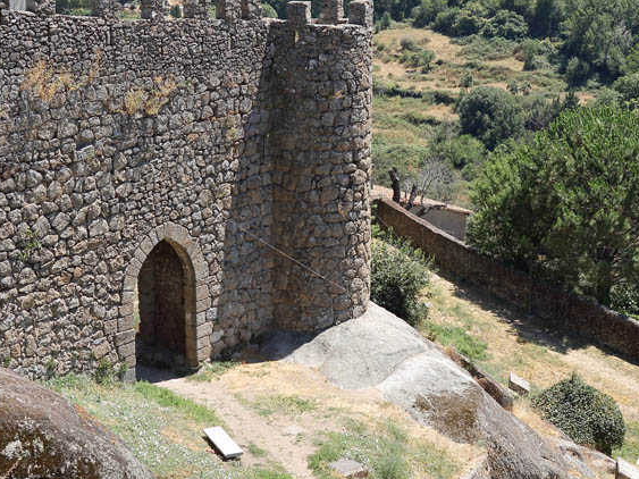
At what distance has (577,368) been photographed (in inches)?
873

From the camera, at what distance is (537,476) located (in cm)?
1536

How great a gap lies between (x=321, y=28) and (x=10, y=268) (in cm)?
621

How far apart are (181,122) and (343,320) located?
460cm

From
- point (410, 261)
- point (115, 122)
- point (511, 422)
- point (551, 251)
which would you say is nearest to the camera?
point (115, 122)

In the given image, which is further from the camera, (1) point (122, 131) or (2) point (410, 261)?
(2) point (410, 261)

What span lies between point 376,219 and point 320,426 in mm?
15017

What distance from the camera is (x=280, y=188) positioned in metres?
16.5

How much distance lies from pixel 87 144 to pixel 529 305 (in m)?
14.9

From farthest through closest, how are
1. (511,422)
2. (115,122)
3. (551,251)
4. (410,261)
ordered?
1. (551,251)
2. (410,261)
3. (511,422)
4. (115,122)

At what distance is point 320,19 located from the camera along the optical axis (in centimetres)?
1625

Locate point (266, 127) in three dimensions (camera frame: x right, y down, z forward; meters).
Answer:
(-0.87, -1.83, 16.20)

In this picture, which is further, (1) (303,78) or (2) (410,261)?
(2) (410,261)

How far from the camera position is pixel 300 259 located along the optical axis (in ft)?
54.5

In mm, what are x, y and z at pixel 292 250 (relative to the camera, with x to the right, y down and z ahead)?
(-453, 175, 16609)

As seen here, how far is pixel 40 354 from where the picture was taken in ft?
43.3

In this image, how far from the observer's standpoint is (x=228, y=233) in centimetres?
1599

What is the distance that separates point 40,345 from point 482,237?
1615 centimetres

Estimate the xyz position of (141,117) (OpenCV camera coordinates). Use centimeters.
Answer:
(-251, -172, 1395)

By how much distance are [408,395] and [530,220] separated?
1202 centimetres

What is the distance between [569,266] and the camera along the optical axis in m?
25.0

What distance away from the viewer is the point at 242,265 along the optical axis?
53.6 feet

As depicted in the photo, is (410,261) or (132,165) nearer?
(132,165)
